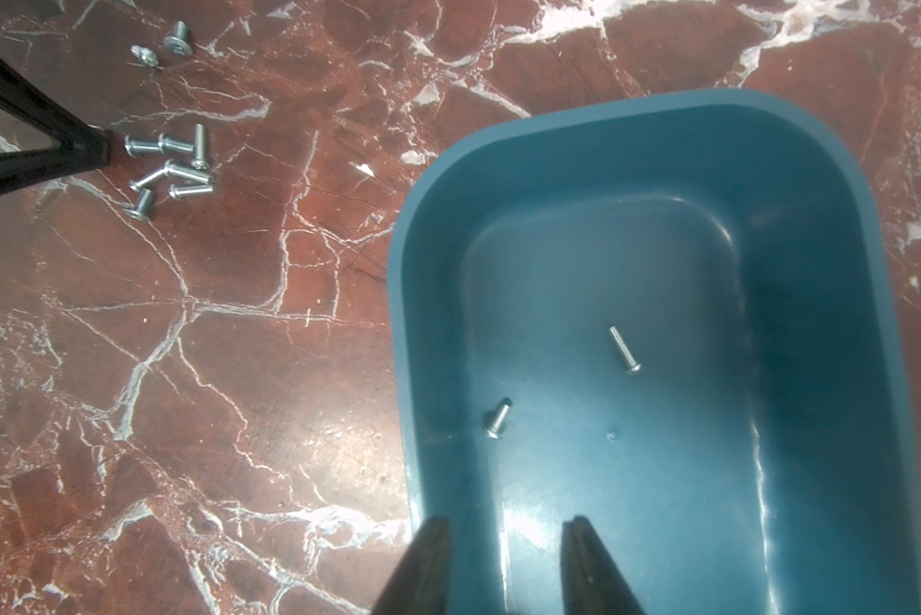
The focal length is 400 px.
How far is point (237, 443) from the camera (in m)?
0.214
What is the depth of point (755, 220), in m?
0.170
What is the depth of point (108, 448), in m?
0.219
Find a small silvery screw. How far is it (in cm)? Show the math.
Location: (629, 362)
Edge pixels: (609, 330), (636, 372)
Span in the image = √((636 − 609)² + (372 − 330)²) = 50 px
Physical span ≈ 2.3 cm
Depth = focal length × physical span ÷ span in the image = 400 × 2.3 ÷ 50 = 18.4 cm
